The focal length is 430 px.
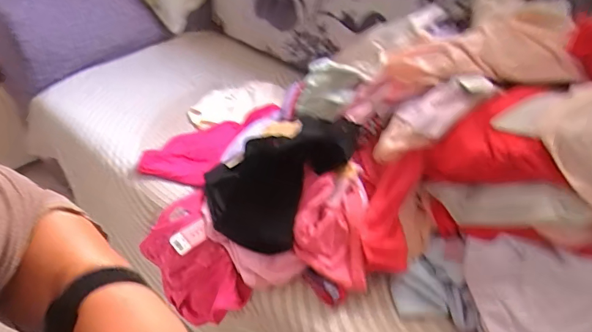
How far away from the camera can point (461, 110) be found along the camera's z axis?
1.916ft

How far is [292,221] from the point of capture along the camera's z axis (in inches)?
22.97

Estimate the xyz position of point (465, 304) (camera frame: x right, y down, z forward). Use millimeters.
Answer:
(207, 170, 531)

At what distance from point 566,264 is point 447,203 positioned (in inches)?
5.92

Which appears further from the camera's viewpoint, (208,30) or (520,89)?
(208,30)

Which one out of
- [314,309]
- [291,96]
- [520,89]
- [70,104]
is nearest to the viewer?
[314,309]

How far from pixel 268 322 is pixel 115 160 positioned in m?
0.408

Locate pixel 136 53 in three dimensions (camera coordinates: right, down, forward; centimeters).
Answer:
(-40.5, -28.7, 110.5)

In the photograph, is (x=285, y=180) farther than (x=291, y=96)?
No

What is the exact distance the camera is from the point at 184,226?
2.100ft

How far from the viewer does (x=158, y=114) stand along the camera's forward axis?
0.926 meters

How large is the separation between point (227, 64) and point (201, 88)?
0.415 feet

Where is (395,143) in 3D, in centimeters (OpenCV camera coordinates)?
(14.2, -3.2, 61.6)

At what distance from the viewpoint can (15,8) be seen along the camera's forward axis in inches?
36.58

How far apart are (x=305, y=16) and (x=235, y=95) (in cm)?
25.7

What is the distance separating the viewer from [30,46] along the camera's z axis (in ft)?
3.087

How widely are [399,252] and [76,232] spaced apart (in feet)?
1.238

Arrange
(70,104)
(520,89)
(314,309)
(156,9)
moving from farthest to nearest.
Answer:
1. (156,9)
2. (70,104)
3. (520,89)
4. (314,309)

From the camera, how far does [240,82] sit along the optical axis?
1.025m

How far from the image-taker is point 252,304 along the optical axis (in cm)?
59.6

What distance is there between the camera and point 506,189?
52.9 centimetres

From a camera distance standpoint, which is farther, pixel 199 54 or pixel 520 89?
pixel 199 54

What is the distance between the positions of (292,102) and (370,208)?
0.306 metres
